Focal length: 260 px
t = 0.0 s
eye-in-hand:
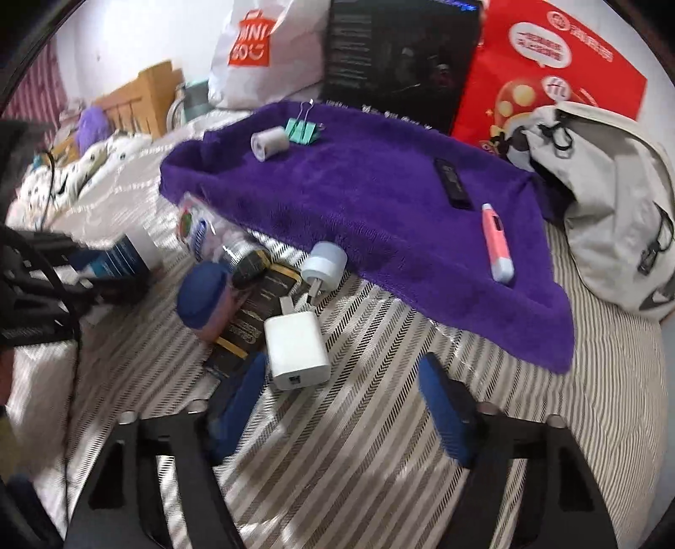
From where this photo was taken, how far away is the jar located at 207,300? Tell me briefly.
It's about 4.4 inches away.
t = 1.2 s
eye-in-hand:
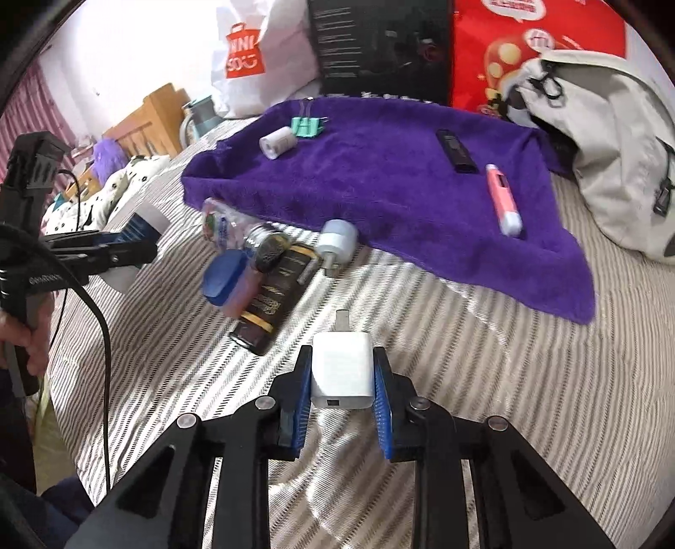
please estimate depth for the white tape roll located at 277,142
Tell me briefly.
About 9.4 inches from the camera.
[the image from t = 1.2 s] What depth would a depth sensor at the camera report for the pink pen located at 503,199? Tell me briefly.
6.3 inches, roughly.
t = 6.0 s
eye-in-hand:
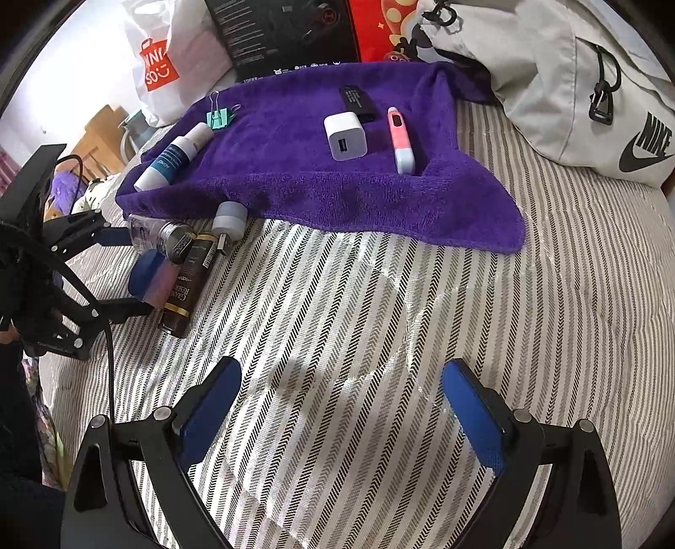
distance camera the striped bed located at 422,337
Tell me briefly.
Around 4.7 inches.
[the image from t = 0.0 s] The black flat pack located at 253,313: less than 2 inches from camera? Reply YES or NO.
NO
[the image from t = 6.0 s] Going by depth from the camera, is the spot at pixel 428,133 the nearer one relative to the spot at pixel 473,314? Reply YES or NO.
NO
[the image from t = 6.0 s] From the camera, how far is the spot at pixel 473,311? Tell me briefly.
It's 4.7 inches away.
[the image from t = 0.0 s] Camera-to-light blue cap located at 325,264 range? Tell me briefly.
I'd estimate 5.6 inches.
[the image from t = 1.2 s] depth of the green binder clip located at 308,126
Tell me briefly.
Estimated at 10.6 inches.
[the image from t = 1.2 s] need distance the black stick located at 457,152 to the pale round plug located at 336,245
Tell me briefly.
roughly 6.4 inches
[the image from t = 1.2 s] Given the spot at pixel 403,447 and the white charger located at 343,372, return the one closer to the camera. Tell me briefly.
Looks like the spot at pixel 403,447.
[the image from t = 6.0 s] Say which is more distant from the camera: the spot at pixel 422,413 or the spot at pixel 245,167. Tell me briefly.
The spot at pixel 245,167 is further away.
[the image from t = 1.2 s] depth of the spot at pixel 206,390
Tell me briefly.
Estimated at 5.2 inches.
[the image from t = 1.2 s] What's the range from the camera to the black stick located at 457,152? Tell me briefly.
Its depth is about 8.1 inches.
